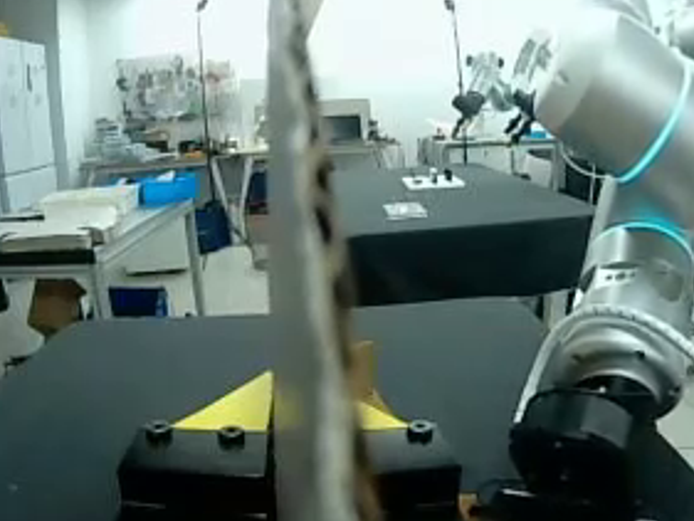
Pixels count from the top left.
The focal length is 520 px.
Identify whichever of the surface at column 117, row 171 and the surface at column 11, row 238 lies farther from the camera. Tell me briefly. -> The surface at column 117, row 171.
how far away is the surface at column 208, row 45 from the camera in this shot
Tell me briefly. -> The surface at column 208, row 45 sits about 4.41 m away.
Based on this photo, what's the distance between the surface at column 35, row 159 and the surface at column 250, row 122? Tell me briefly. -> Roughly 1.97 m in a straight line.
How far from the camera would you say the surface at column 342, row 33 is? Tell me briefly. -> Estimated at 4.42 m.
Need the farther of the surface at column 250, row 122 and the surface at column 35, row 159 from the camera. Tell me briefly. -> It's the surface at column 250, row 122.
